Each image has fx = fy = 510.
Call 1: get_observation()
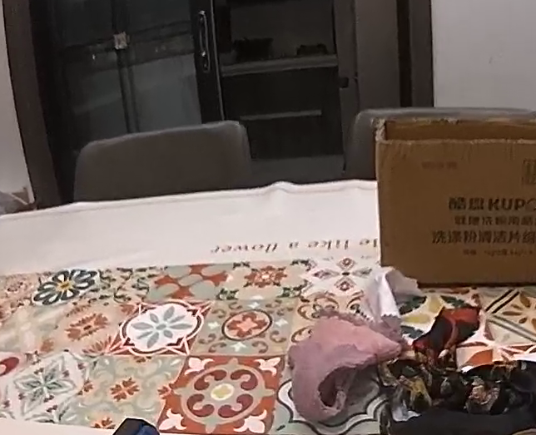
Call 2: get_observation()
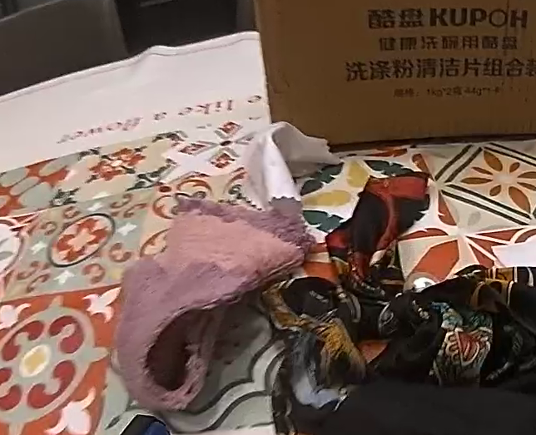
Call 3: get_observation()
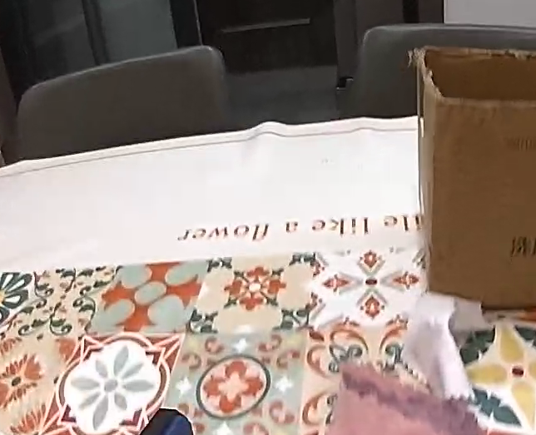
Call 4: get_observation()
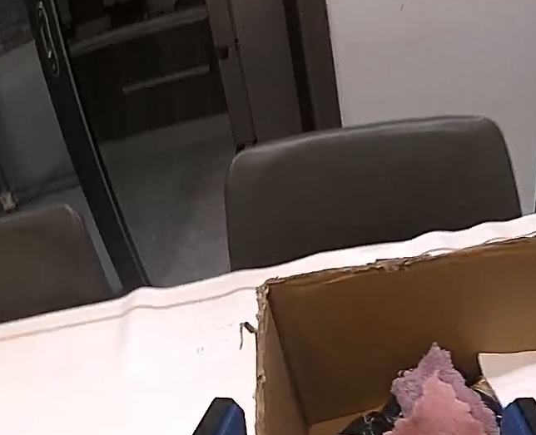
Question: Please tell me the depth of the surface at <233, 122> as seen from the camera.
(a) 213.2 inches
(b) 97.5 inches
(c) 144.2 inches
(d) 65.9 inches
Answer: d

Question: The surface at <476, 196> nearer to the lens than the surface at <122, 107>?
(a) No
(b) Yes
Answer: b

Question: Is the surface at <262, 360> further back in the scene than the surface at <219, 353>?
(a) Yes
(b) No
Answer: b

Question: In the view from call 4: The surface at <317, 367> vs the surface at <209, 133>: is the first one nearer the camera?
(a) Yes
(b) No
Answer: a

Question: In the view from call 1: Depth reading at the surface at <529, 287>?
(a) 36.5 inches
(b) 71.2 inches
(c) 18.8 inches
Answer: c

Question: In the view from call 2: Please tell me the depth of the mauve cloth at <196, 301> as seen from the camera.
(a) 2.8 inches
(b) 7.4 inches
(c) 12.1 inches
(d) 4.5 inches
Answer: b

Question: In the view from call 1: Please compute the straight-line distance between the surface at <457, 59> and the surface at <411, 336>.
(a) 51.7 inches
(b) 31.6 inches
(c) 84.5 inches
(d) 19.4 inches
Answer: a

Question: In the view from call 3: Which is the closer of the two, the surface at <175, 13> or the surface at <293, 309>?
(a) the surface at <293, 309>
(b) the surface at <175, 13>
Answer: a

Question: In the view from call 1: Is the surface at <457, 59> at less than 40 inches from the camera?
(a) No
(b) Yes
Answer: a

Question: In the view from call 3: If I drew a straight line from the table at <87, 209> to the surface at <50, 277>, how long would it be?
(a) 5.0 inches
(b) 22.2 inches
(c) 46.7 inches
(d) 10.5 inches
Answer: a

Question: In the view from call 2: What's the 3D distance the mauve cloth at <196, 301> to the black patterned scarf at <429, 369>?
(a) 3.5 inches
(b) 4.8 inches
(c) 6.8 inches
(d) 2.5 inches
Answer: a

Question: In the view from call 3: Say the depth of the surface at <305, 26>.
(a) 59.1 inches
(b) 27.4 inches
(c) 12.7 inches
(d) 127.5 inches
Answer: d

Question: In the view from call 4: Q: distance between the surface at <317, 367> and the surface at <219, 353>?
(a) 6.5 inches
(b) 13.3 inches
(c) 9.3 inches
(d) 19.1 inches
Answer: a

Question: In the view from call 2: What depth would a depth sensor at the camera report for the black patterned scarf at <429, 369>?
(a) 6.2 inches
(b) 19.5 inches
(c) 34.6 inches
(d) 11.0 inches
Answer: a

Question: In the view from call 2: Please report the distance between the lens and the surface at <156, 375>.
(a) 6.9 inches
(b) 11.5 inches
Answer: a

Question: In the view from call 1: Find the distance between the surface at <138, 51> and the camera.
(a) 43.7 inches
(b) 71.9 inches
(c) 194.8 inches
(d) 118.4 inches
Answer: b

